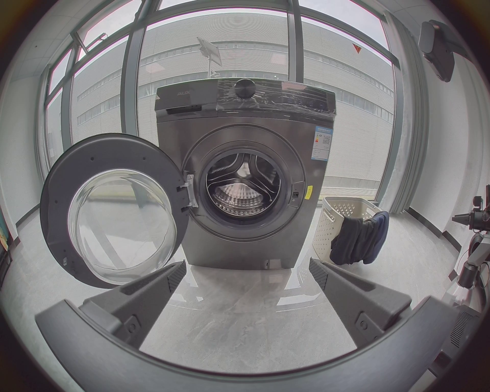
Does the spot at pixel column 145, row 127 lie beyond 70 cm of the camera?
Yes
Could you estimate how far the spot at pixel column 279, row 283 is from the camera?
59.4 cm
Given the spot at pixel column 293, row 88 and the spot at pixel column 339, row 247, return the one closer to the camera.
The spot at pixel column 293, row 88
How much distance lies between the spot at pixel column 259, row 242 and the spot at pixel column 351, row 156, point to point?
138.8 cm
Determine whether the spot at pixel column 351, row 156 is positioned at a distance of less than 240 cm from the camera.
Yes
Work out how far the spot at pixel column 265, row 213 is from the spot at pixel column 145, row 127.
134.8 cm
What's the z-distance of the spot at pixel column 265, row 213 from the camera?
54.5 cm
